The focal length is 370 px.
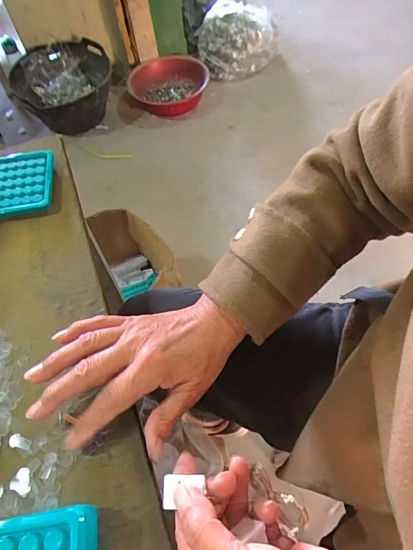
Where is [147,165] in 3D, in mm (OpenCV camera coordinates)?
(-244, -456, 1549)

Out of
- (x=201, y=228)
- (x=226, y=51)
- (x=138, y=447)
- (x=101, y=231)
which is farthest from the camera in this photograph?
(x=226, y=51)

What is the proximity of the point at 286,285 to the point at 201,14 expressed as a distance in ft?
6.55

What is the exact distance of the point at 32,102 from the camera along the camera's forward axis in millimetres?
1409

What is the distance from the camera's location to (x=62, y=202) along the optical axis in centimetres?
42.1

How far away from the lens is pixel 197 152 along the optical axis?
156.7cm

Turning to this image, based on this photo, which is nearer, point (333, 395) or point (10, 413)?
point (10, 413)

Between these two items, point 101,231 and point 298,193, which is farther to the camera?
point 101,231

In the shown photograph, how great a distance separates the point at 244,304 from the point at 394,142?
167 millimetres

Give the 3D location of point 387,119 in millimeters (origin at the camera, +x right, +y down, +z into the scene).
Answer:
(136, -117, 281)

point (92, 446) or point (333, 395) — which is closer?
point (92, 446)

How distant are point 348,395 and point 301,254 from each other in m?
0.14

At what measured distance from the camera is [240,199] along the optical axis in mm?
1428

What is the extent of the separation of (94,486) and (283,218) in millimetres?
258

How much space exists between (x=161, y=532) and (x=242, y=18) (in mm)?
1983

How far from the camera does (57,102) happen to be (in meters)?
1.49

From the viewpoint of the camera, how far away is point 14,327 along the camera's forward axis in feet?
1.13

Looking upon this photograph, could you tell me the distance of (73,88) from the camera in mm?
1625

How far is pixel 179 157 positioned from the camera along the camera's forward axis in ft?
5.17

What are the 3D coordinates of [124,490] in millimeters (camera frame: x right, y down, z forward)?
(-59, 156, 269)

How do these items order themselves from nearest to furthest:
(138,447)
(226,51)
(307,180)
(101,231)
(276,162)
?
1. (138,447)
2. (307,180)
3. (101,231)
4. (276,162)
5. (226,51)

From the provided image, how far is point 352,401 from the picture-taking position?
0.33 metres

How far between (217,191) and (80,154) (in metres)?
0.59
